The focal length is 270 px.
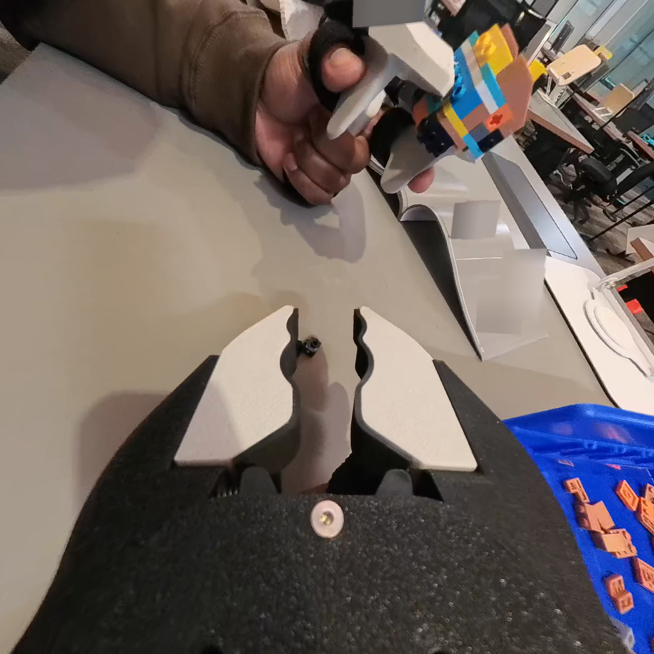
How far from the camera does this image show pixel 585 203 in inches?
148.46

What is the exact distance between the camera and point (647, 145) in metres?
2.953

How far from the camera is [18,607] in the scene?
0.312 feet

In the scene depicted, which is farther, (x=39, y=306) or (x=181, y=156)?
(x=181, y=156)

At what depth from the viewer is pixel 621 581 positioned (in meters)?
0.185

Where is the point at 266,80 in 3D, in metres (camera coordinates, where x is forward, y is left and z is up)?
(0.197, 0.043, 0.177)

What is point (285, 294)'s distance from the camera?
20.0 cm

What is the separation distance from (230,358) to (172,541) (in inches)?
2.08

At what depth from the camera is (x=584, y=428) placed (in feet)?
0.358

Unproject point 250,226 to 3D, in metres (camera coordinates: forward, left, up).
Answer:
(0.218, 0.060, 0.080)

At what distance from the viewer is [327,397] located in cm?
17.6

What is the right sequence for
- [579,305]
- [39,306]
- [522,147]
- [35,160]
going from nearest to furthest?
1. [39,306]
2. [35,160]
3. [579,305]
4. [522,147]

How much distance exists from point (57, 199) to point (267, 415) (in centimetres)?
20.4

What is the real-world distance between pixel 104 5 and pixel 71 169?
13.1 cm

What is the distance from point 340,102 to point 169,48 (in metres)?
0.162

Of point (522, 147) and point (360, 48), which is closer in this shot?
point (360, 48)

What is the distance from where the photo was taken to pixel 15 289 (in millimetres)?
138

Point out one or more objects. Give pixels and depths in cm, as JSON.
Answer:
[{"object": "blue bin", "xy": [580, 446], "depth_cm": 12.8}]
